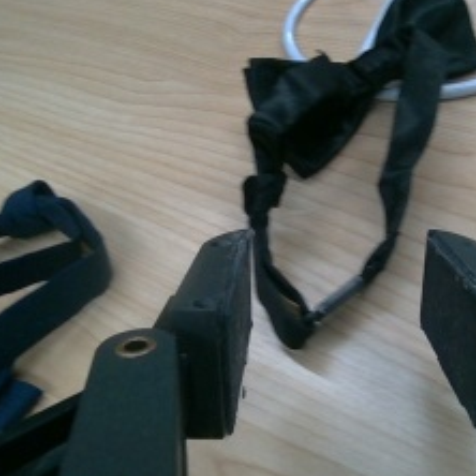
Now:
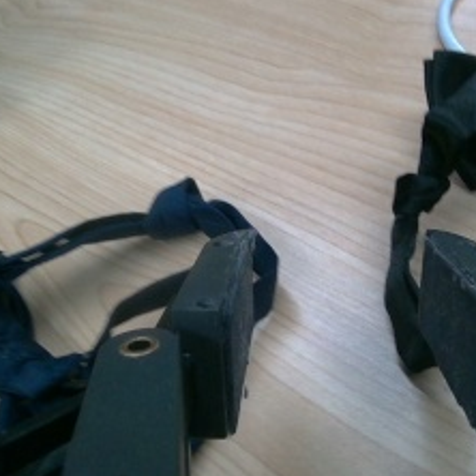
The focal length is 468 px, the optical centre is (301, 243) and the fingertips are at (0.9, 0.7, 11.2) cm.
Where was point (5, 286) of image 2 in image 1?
out of view
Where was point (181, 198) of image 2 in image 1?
[29, 198]
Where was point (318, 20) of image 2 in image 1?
[185, 36]
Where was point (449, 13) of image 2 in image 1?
[293, 23]
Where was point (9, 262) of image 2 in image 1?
out of view
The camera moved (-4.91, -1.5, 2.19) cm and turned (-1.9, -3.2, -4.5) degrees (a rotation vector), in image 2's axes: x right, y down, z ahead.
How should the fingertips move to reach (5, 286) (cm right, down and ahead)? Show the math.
Match in image 1: out of view, so can't triangulate
Depth ≈ 14.9 cm
Right of the camera = (x − centre x) × depth ÷ focal length = (5 − 301) × 14.9 ÷ 468 = -9.4 cm
Down from the camera = (y − centre y) × depth ÷ focal length = (286 − 243) × 14.9 ÷ 468 = 1.4 cm
From the fingertips = (right, down, depth) − fingertips = (-9.4, 1.4, 14.9) − (0.9, 0.7, 11.2) = (-10.3, 0.7, 3.7) cm
Would the fingertips close on that exact spot? no
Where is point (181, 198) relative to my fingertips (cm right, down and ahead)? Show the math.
Match in image 1: (29, 198)
Lens distortion: small
With the camera's turn undone = (29, 198) rotated by (1.9, 3.2, 4.5) degrees = (67, 164)
Shift in x = 67 − 181 = -114 px
Pixels from centre = 67 − 301 = -234 px
Depth = (focal length × move right − pixels from centre × move ahead) ÷ shift = (468 × (-4.91) − (-234) × 2.19) ÷ (-114) = (-2297.88 − (-512.46)) ÷ (-114) = -1785.42 ÷ (-114) = 15.7 cm
Right of the camera = (x − centre x) × depth ÷ focal length = (181 − 301) × 15.7 ÷ 468 = -4.0 cm
Down from the camera = (y − centre y) × depth ÷ focal length = (198 − 243) × 15.7 ÷ 468 = -1.5 cm
From the fingertips = (right, down, depth) − fingertips = (-4.0, -1.5, 15.7) − (0.9, 0.7, 11.2) = (-4.9, -2.2, 4.5) cm
Would the fingertips close on that exact spot? no
